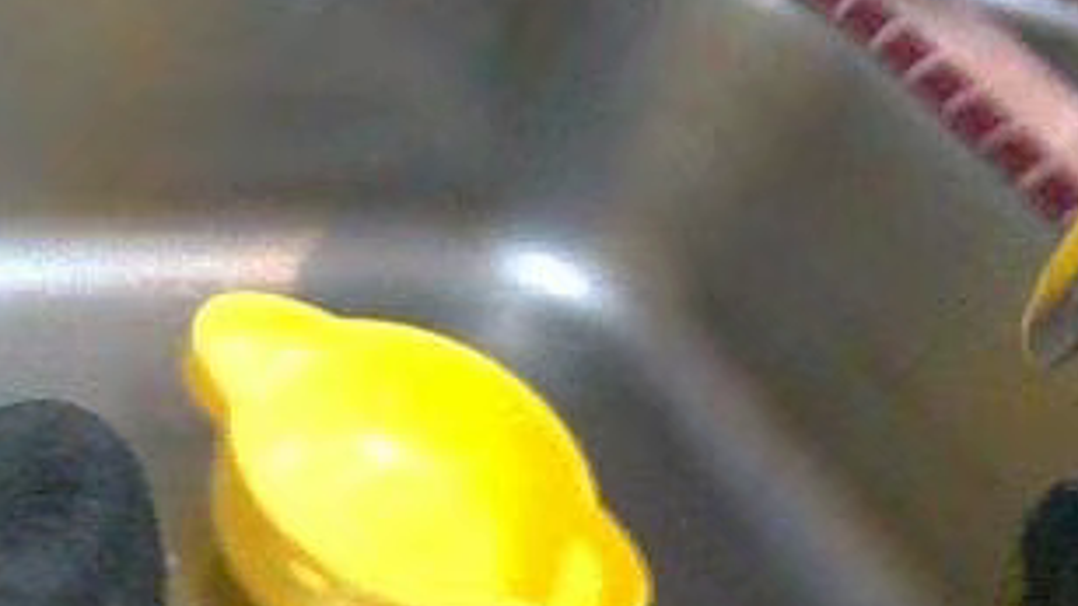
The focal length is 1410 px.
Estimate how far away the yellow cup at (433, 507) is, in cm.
40.6
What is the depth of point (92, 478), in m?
0.092
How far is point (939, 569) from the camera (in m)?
0.495
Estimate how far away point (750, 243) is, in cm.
53.8
